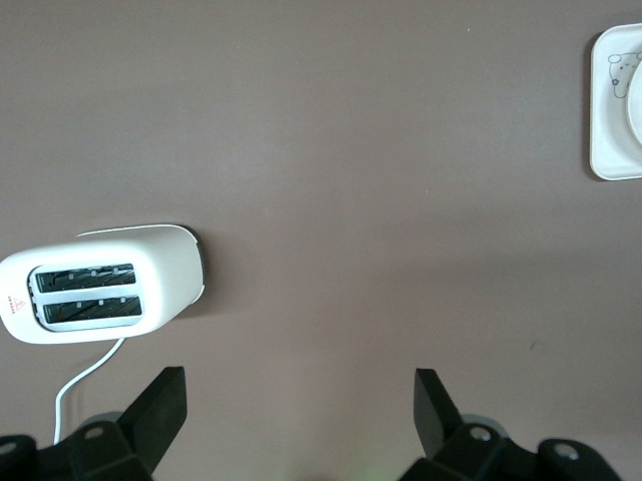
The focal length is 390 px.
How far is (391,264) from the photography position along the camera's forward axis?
24.81 inches

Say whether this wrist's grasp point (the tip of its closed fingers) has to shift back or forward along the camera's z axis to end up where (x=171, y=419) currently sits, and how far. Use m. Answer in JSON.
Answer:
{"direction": "back", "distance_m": 0.026}

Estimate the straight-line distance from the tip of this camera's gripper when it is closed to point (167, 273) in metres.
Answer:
0.389

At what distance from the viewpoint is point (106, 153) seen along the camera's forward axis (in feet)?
2.017

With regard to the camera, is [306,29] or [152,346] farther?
[152,346]

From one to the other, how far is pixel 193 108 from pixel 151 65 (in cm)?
8.8

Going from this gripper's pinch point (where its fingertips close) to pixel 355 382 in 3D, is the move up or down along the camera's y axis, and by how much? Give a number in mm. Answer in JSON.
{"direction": "down", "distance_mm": 173}

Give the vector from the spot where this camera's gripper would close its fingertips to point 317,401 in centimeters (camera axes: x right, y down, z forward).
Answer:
(-0.1, 20.9, 50.8)

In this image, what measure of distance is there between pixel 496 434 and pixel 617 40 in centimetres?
68.4

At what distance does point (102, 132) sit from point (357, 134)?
1.317 feet

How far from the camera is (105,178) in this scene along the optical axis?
0.621 metres

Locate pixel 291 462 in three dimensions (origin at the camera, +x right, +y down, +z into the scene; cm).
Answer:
(-5.9, 39.1, 69.3)

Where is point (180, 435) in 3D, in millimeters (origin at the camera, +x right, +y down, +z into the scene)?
(-258, 342, 692)

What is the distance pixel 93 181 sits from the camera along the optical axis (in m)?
0.623

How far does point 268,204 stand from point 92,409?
1.603 feet

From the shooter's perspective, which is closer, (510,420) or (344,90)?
(344,90)

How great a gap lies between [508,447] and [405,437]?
649mm

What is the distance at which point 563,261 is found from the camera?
2.039 ft

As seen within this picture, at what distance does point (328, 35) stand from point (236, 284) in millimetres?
413

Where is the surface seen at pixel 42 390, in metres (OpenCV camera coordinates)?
(-0.500, 0.259, 0.684)

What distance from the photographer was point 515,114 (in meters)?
0.588

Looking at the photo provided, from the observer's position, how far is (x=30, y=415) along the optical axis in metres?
0.692

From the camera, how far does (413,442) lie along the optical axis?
0.679 meters

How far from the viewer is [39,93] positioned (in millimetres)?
603

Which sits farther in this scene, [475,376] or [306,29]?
[475,376]
